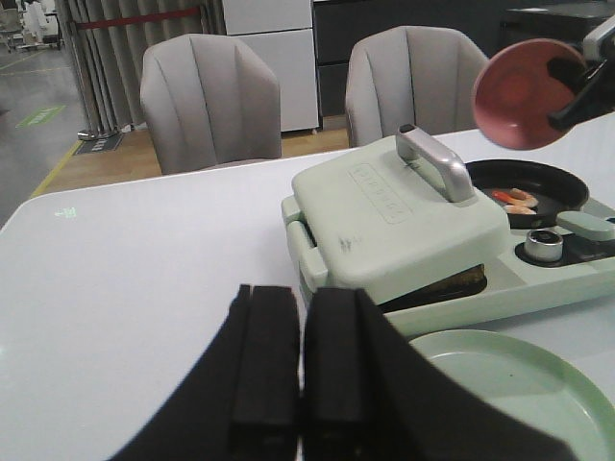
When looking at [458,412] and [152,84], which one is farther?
[152,84]

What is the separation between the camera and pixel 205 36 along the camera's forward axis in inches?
67.72

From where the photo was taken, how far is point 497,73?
56.4cm

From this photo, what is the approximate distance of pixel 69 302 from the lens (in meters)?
0.574

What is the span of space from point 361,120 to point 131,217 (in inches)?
30.81

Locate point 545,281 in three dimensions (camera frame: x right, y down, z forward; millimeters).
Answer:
(218, 67, 437)

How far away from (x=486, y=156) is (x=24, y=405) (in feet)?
2.583

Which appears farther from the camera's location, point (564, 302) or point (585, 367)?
point (564, 302)

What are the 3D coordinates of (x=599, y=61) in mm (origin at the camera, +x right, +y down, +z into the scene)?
(291, -147, 476)

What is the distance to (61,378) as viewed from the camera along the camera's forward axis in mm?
460

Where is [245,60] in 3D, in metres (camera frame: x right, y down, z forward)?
(-0.224, -0.529, 1.689)

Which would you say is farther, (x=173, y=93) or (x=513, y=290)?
(x=173, y=93)

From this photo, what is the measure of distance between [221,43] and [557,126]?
142.4 cm

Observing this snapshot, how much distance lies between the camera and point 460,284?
0.436 meters

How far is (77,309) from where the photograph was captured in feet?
1.834

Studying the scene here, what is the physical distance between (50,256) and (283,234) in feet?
1.093

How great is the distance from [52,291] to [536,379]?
553 millimetres

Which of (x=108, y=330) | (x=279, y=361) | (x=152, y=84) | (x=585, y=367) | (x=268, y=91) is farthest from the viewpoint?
(x=268, y=91)

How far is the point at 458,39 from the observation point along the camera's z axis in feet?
4.610

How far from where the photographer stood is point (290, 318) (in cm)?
9.7

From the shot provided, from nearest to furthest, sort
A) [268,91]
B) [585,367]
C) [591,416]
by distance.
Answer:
[591,416], [585,367], [268,91]

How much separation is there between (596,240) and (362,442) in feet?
1.453

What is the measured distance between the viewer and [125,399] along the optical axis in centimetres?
43.2
